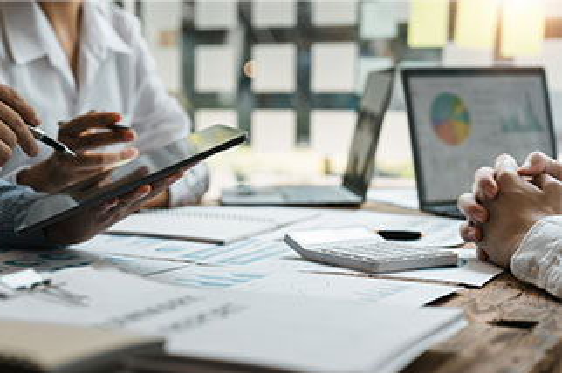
- Which sits further from the lens, the spiral notebook near (208,222) or the white document near (236,326)?
- the spiral notebook
- Say whether the tablet near (130,176) is located less than 20 inches from the camera that shot this. Yes or no?
- no
- From where the camera stands, is the spot at pixel (541,117) or the scattered paper near (6,262) closer?
- the scattered paper near (6,262)
- Which has more distance from the camera: the spot at pixel (519,274) or the spot at pixel (27,365)?
- the spot at pixel (519,274)
- How far into the scene is the spot at pixel (369,366), counting from the camera? (in inches)
- roughly 26.5 inches
